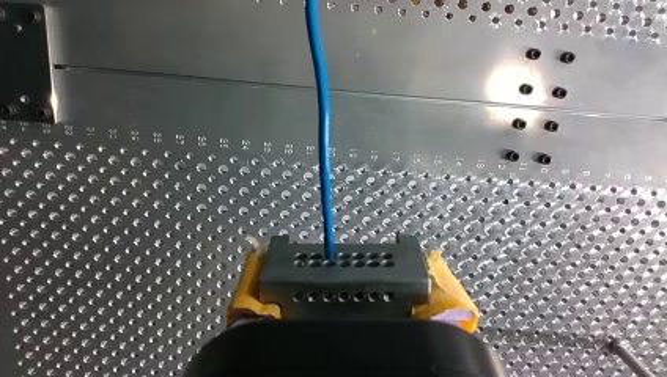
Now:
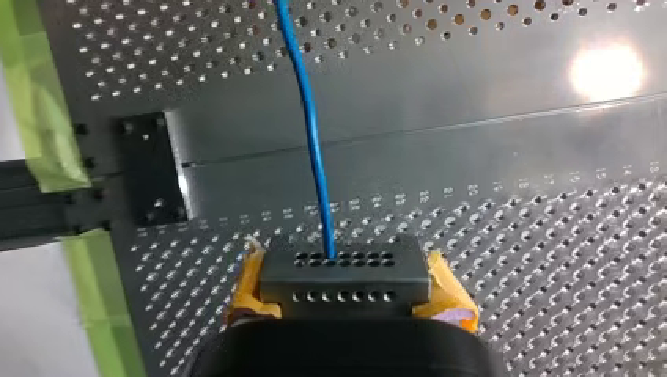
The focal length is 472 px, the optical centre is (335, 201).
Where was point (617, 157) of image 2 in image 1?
[453, 145]
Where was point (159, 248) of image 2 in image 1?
[17, 145]
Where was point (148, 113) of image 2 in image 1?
[24, 4]
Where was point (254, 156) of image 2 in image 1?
[132, 72]
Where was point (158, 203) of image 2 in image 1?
[23, 99]
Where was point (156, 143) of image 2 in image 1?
[30, 37]
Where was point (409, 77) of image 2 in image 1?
[294, 33]
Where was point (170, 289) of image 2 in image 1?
[25, 188]
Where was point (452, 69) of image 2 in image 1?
[333, 35]
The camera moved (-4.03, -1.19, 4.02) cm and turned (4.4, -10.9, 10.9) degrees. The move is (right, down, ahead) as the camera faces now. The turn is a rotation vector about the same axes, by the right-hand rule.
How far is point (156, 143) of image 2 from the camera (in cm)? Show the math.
Same point in image 1: (30, 37)
Lens distortion: small
With the camera's turn undone = (30, 37) rotated by (-4.4, 10.9, -10.9) degrees = (130, 136)
Disparity in x = 130 - 156 = -26 px
Pixels from centre = 130 - 335 = -205 px
Depth = (focal length * move right - pixels from centre * move ahead) / disparity = (472 * (-4.03) - (-205) * 4.02) / (-26) = (-1902.16 - (-824.1)) / (-26) = -1078.06 / (-26) = 41.5 cm
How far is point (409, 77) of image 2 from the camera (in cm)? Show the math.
Same point in image 1: (294, 33)
Lens distortion: small
With the camera's turn undone = (294, 33) rotated by (-4.4, 10.9, -10.9) degrees = (357, 75)
Disparity in x = 357 - 409 = -52 px
Pixels from centre = 357 - 335 = 22 px
Depth = (focal length * move right - pixels from centre * move ahead) / disparity = (472 * (-4.03) - 22 * 4.02) / (-52) = (-1902.16 - 88.44) / (-52) = -1990.6 / (-52) = 38.3 cm
